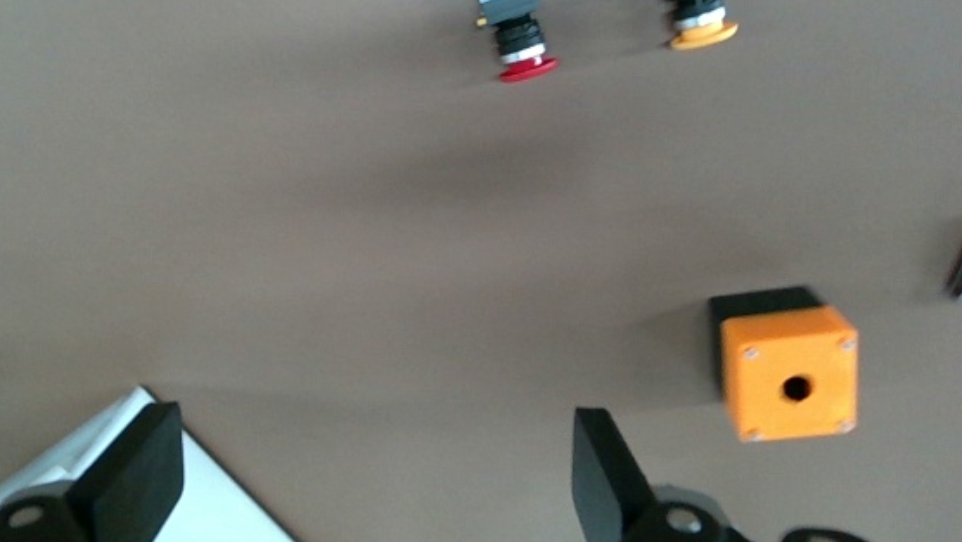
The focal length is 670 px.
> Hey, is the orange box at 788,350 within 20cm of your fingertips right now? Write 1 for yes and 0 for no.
0
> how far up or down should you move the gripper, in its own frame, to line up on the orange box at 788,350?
8.0cm down
